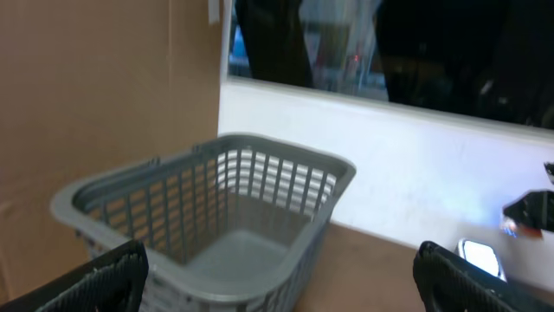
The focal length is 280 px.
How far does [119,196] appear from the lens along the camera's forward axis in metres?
0.402

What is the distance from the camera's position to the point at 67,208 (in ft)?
1.000

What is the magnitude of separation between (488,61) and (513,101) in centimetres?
11.6

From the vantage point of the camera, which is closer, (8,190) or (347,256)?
(8,190)

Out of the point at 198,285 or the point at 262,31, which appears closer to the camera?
the point at 198,285

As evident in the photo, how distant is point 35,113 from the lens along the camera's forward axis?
0.438 meters

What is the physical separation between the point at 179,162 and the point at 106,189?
0.454 ft

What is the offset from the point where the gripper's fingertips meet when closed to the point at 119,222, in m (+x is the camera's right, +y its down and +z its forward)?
(-0.237, 0.064, 0.319)

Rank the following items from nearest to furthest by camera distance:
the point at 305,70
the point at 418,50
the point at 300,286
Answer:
the point at 300,286 → the point at 418,50 → the point at 305,70

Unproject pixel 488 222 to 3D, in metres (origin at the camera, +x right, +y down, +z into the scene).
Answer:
(0.540, 0.170, 0.718)

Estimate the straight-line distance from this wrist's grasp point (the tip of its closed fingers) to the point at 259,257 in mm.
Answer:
595

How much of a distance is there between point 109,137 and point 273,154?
34.4 cm

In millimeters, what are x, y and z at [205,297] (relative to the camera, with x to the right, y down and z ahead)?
(-59, 114, 225)

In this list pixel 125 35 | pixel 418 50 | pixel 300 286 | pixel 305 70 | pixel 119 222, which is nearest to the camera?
pixel 119 222

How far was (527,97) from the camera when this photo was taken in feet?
2.162

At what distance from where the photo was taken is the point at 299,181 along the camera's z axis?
64.8 cm

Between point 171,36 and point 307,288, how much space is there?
0.654 metres

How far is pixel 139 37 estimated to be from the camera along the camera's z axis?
1.909 feet

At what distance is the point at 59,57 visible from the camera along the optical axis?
452 millimetres

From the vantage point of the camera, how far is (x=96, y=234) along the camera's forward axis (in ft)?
0.894

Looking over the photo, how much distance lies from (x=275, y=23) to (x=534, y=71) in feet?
2.153

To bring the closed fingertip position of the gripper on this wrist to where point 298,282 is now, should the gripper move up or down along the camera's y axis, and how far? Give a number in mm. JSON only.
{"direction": "down", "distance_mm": 178}

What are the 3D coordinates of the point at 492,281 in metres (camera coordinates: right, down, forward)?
(0.050, 0.029, 0.066)

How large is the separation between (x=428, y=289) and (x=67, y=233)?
0.646m

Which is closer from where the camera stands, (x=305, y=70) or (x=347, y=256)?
(x=347, y=256)

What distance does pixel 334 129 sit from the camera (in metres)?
0.817

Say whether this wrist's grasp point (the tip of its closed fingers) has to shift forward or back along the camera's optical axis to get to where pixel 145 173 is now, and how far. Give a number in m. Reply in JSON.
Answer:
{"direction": "forward", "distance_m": 0.344}
